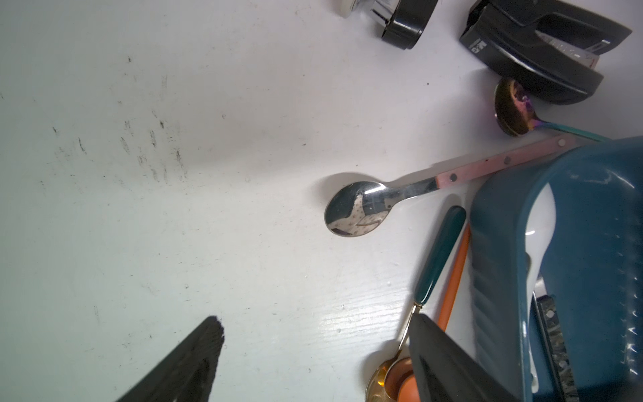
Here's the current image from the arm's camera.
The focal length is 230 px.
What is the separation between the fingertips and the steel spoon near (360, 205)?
3.7 in
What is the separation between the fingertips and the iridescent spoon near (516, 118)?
8.2 in
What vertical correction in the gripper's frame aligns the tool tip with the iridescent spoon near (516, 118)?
2.4 in up
